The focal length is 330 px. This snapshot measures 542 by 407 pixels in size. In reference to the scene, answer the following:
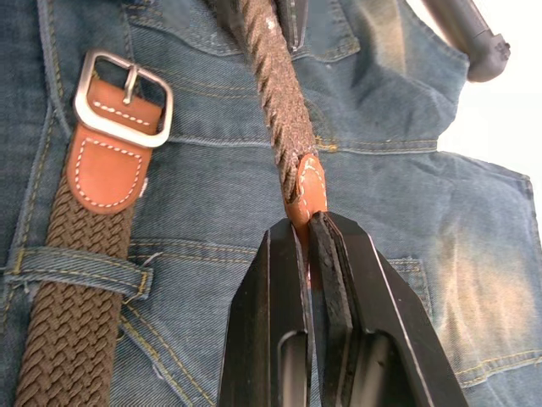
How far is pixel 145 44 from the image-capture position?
0.176 metres

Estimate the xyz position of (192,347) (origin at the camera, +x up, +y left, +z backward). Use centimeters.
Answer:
(-6.5, 3.5, -14.8)

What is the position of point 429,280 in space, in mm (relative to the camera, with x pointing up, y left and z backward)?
(-57, -115, -240)

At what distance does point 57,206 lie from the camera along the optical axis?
130 millimetres

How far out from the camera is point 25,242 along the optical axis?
0.123 metres

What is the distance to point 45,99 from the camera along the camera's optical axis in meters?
0.142

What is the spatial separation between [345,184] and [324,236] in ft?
0.512

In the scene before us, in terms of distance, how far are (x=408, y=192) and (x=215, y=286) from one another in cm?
17.0

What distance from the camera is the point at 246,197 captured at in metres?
0.182

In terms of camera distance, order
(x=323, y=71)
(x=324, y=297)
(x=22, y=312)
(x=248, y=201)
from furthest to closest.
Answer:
(x=323, y=71), (x=248, y=201), (x=22, y=312), (x=324, y=297)

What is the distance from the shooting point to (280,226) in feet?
0.269

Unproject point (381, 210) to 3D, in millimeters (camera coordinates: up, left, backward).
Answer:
(-6, -78, -237)

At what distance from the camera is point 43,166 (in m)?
0.135

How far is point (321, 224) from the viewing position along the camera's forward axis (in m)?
0.080

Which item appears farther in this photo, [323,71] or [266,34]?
[323,71]

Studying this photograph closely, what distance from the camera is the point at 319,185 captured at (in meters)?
0.090

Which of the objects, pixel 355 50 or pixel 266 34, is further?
pixel 355 50

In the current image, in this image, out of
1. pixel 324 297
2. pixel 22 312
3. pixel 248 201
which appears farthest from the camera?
pixel 248 201

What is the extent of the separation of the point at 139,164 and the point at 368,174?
15.8cm

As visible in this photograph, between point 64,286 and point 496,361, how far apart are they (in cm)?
28.9

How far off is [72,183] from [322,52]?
0.657 feet

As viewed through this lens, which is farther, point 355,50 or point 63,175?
point 355,50

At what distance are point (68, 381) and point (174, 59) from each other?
0.157 meters
